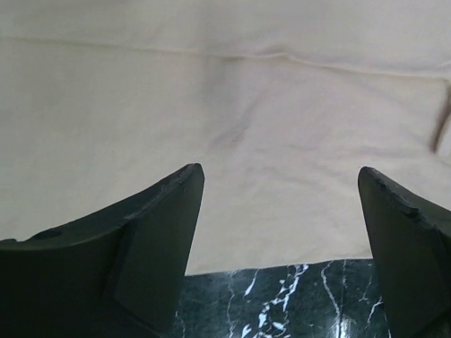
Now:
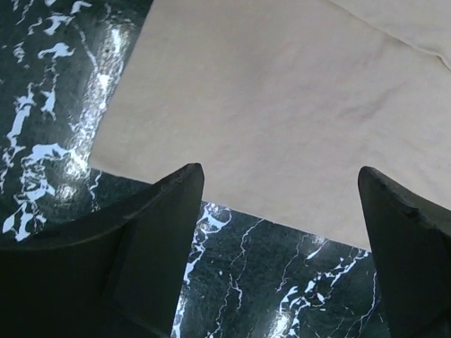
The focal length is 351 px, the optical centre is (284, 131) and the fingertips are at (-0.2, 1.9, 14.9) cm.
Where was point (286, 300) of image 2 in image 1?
out of view
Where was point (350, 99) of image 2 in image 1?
[213, 130]
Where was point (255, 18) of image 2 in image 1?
[78, 94]
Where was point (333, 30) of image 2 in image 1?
[162, 74]
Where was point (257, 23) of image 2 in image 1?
[83, 98]
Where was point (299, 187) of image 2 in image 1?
[202, 232]
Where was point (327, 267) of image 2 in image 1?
[271, 294]
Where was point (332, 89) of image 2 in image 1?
[189, 128]
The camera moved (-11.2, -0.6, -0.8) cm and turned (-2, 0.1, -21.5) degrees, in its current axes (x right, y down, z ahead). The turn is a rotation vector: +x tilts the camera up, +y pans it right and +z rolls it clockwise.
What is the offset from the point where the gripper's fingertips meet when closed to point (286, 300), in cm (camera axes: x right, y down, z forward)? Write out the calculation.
Same point in image 1: out of view, so can't triangulate
Depth ~ 35.2 cm
Right of the camera ~ 0.2 cm
Down from the camera ~ 17.1 cm
Offset = (right, down, depth) - fingertips = (0.2, 17.1, 35.2) - (-0.2, 1.9, 14.9) = (0.4, 15.2, 20.3) cm
Is that point where the fingertips would close? no
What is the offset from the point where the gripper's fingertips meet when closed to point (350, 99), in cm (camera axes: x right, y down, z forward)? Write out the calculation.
Same point in image 1: (213, 130)
Lens distortion: small
Corrected for the turn = (213, 130) rotated by (2, -0.1, 21.5) degrees = (220, 92)
Shift in x = 220 - 350 = -130 px
Pixels from centre = 220 - 284 = -64 px
Depth = (focal length * move right - pixels from centre * move ahead) / shift = (351 * (-11.2) - (-64) * (-0.8)) / (-130) = (-3931.2 - 51.2) / (-130) = -3982.4 / (-130) = 30.6 cm
Right of the camera = (x - centre x) * depth / focal length = (350 - 284) * 30.6 / 351 = 5.8 cm
Down from the camera = (y - centre y) * depth / focal length = (99 - 131) * 30.6 / 351 = -2.8 cm
Offset = (right, down, depth) - fingertips = (5.8, -2.8, 30.6) - (-0.2, 1.9, 14.9) = (6.0, -4.7, 15.7) cm
Is that point where the fingertips would close? no
